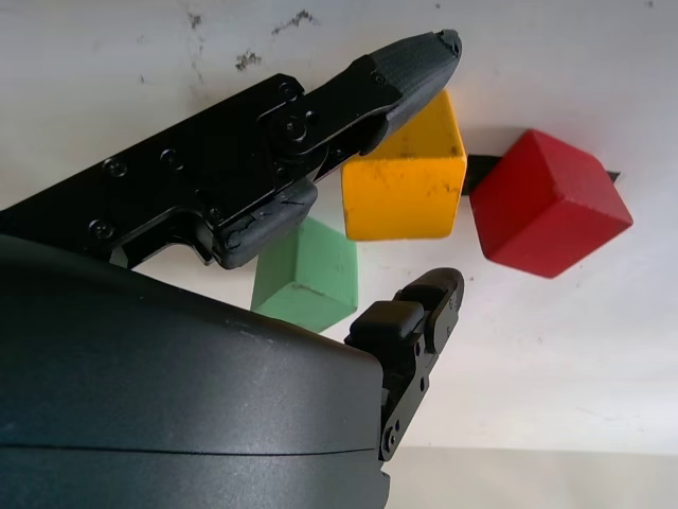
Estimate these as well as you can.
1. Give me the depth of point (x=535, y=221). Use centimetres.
Looks like 17.7 cm.
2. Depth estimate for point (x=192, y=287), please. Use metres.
The depth is 0.300 m.
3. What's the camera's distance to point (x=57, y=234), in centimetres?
It's about 6.9 cm away.
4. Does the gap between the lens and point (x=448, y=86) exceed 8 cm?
Yes.
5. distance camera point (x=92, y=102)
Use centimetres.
It's about 18.6 cm away.
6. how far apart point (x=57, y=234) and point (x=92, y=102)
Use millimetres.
149 mm
